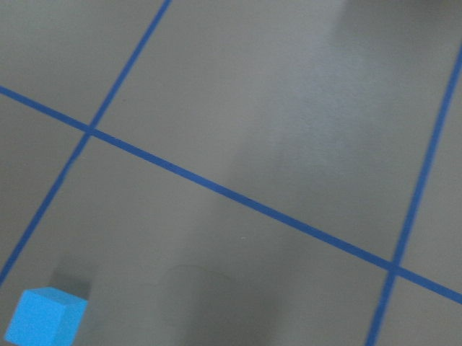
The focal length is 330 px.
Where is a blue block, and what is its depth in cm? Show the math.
Pixel: (48, 313)
Opposite edges: (16, 309), (76, 332)
Apparent size = sqrt((76 - 16)^2 + (332 - 309)^2) = 64 px
Actual size: about 6.7 cm
Depth = focal length * actual size / apparent size = 330 * 6.7 / 64 = 34.5 cm
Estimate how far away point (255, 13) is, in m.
0.47
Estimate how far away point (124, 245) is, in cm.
39.6
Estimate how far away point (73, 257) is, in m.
0.40
